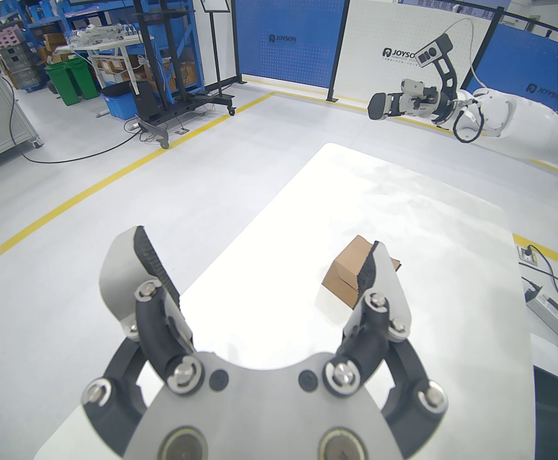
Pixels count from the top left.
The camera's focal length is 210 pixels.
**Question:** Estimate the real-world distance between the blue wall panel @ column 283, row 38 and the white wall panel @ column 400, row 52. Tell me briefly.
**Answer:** 1.48 m

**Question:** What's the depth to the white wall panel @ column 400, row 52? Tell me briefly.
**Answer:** The camera is 2.13 m from the white wall panel @ column 400, row 52.

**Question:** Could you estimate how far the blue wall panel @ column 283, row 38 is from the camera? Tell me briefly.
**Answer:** Around 2.64 m.

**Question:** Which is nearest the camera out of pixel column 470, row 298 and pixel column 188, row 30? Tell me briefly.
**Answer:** Pretty sure it's pixel column 470, row 298.

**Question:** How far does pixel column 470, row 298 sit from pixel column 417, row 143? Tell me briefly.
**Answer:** Approximately 2.42 m.

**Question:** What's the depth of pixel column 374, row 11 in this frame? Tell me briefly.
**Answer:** About 2.02 m.

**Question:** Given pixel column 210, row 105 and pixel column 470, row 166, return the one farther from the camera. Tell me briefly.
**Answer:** The more distant is pixel column 210, row 105.

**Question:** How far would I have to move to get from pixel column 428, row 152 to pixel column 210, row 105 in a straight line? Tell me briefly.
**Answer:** Roughly 2.57 m in a straight line.

